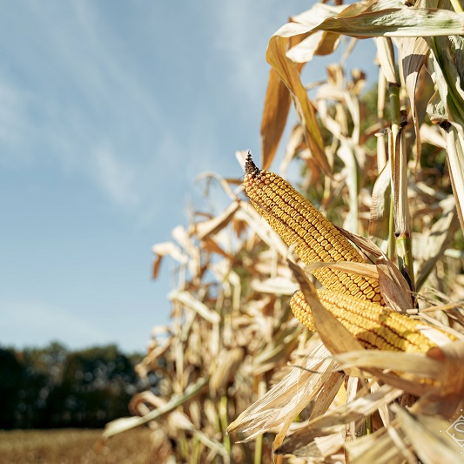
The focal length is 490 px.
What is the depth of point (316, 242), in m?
0.558
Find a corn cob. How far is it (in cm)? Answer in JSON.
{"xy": [366, 321], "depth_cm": 47.0}
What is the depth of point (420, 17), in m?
0.528
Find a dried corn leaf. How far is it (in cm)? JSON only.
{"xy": [334, 426], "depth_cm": 41.6}
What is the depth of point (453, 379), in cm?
37.9
